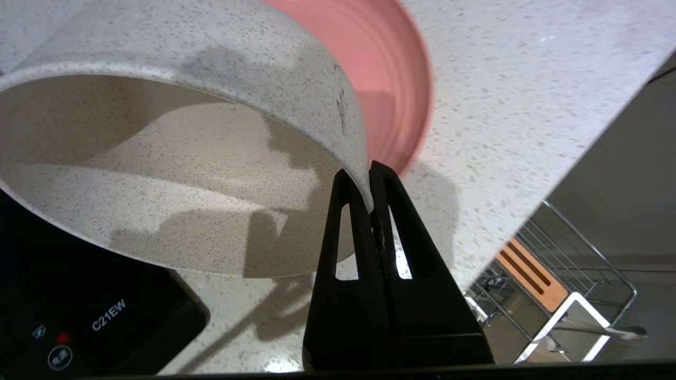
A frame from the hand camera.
the flat round pink plate at 380,79 z distance from camera: 24.0 cm.
distance camera to the surface at 469,132: 24.3 cm.
Distance (the flat round pink plate at 380,79, the surface at 526,25): 12.8 cm.
the surface at 416,109 distance from lens: 22.3 cm.
